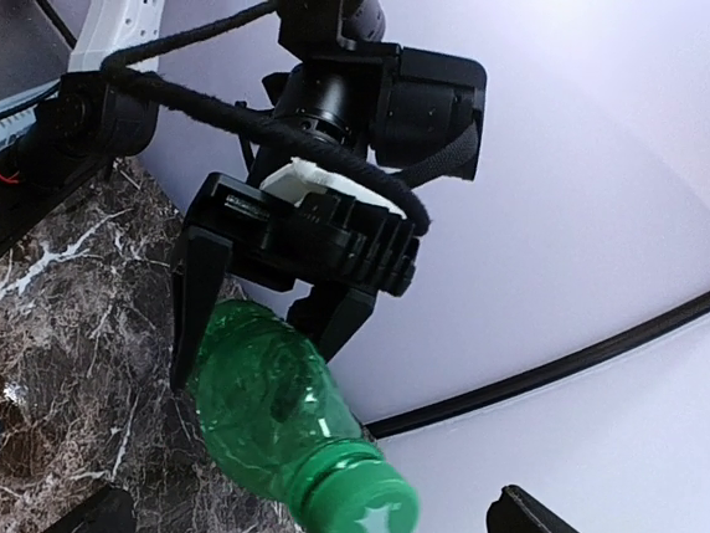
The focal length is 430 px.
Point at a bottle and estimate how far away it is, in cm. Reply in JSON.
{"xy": [281, 431], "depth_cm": 12.7}
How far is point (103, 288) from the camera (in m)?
0.39
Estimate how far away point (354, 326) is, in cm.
21.4
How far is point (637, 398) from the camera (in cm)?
59.7
